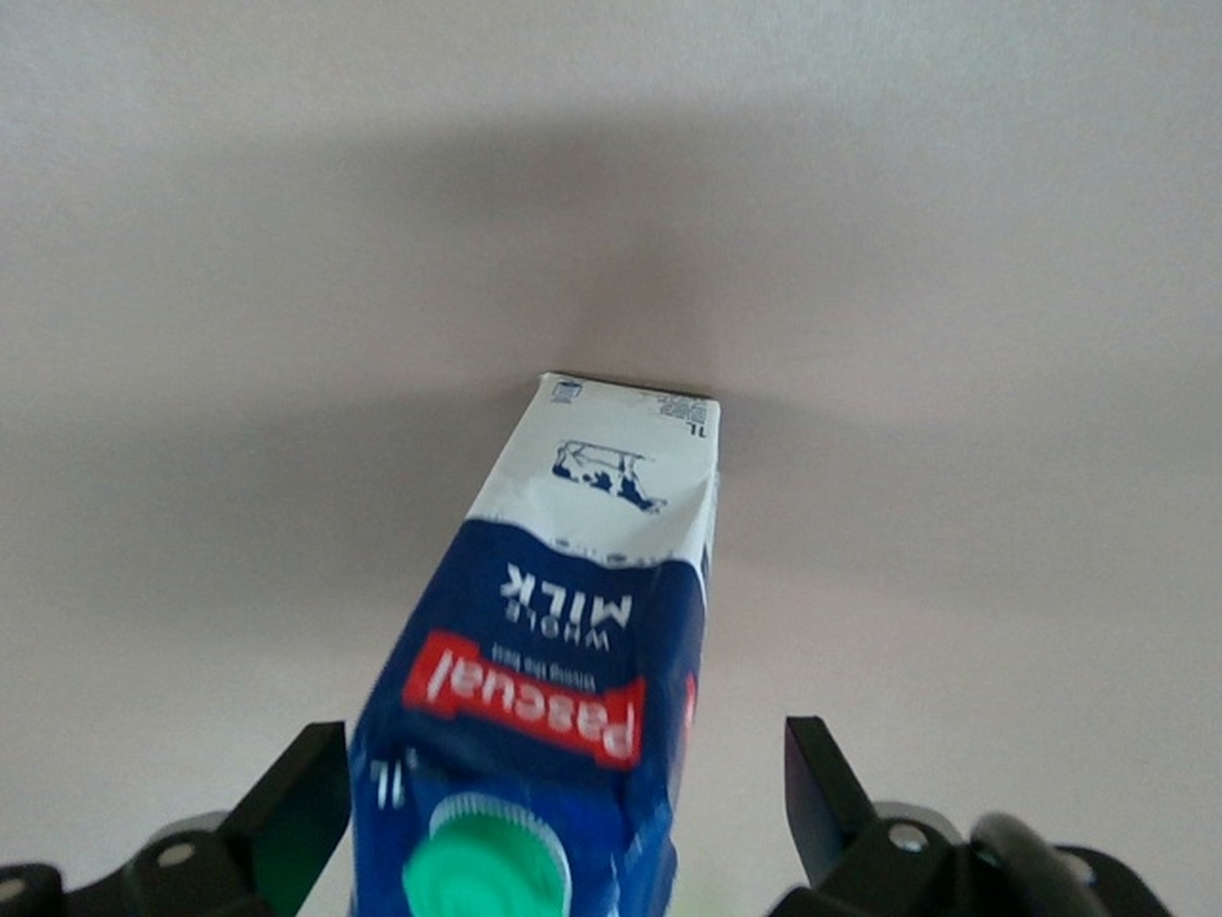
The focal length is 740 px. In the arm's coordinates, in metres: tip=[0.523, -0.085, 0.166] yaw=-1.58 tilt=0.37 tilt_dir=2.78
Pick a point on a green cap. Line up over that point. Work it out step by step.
Green cap: at (485, 864)
Going straight down, the gripper lands at: (566, 730)
Gap right in the image ≈ -0.011 m
Gap up in the image ≈ -0.006 m
Image right, in the arm's axes = (cos(yaw), sin(yaw)) = (cos(-1.58), sin(-1.58)) = (-0.009, -1.000)
Image up, in the arm's axes = (-sin(yaw), cos(yaw)) = (1.000, -0.009)
Move = gap right × image right + gap up × image up = -0.011 × (-0.009, -1.000) + (-0.006) × (1.000, -0.009) = (-0.006, 0.011) m
Goal = tip + move = (0.523, -0.085) + (-0.006, 0.011) = (0.517, -0.074) m
Distance to move = √((-0.006)² + 0.011²) = 0.013 m
Lined up before moving (within 0.02 m)? 0.013 < 0.02, so yes
